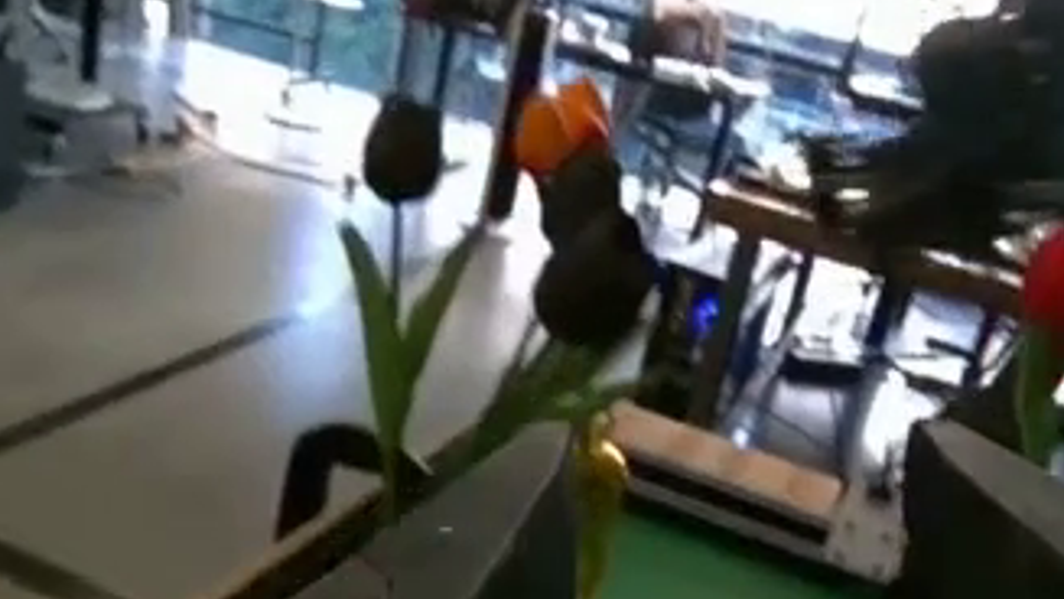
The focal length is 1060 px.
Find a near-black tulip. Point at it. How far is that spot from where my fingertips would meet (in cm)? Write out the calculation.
Where the fingertips would meet: pixel (743, 475), depth ≈ 11.0 cm
Near-black tulip: pixel (408, 135), depth ≈ 43.2 cm
Ahead = object depth - fingertip depth = 43.2 - 11.0 = 32.2 cm
Right of the fingertips ≈ -10.7 cm
Down from the fingertips ≈ -8.3 cm
Total distance = √(ahead² + right² + down²) = √(32.2² + (-10.7)² + (-8.3)²) = 34.9 cm
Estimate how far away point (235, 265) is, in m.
3.33
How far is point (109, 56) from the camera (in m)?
4.74
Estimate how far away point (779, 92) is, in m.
4.44
